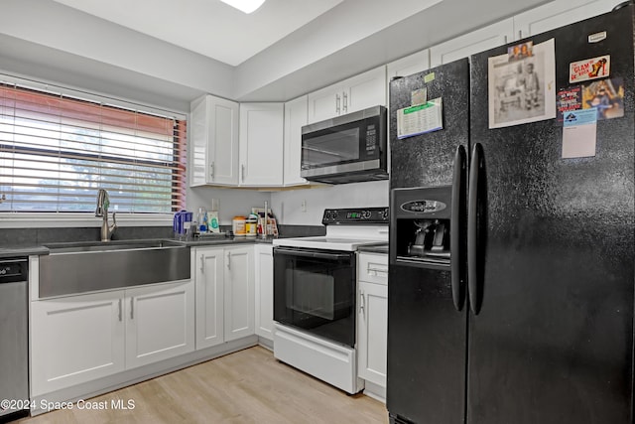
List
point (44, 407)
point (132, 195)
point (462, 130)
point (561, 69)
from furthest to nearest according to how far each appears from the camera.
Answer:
point (132, 195)
point (44, 407)
point (462, 130)
point (561, 69)

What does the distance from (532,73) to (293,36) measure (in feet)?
6.24

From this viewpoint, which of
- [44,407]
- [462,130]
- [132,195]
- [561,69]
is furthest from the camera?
[132,195]

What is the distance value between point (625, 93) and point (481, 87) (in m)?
0.44

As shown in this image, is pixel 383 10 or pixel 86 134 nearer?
pixel 383 10

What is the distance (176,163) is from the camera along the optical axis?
10.7ft

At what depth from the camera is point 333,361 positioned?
225cm

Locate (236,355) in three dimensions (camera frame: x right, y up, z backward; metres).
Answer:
(-0.65, -1.16, -2.85)

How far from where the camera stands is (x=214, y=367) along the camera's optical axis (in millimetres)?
2615

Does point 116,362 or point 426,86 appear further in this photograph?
point 116,362

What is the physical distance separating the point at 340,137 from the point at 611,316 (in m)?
1.89

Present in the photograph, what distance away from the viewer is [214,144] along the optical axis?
3102mm

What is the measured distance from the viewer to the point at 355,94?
262 centimetres

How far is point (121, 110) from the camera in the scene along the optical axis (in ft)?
9.70

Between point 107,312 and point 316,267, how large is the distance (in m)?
1.36

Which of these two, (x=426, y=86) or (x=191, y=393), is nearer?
(x=426, y=86)

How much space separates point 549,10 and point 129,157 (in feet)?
9.95

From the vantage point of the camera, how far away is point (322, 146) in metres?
2.72

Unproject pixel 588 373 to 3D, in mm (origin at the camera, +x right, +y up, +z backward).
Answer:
(837, -499, -1089)

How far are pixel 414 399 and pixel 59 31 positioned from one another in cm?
295

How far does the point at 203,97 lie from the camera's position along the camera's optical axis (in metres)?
3.11

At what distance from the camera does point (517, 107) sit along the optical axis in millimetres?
1248

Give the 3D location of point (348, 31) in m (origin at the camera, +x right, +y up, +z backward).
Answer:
(0.20, 1.15, -2.24)
